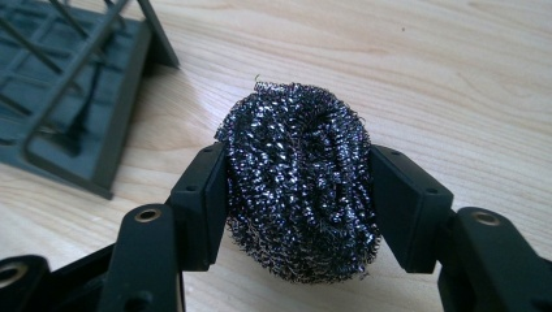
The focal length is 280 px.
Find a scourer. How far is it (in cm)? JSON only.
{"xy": [292, 133], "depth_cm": 9.8}
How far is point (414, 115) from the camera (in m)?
0.164
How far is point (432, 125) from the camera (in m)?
0.161
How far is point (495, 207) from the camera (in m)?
0.142
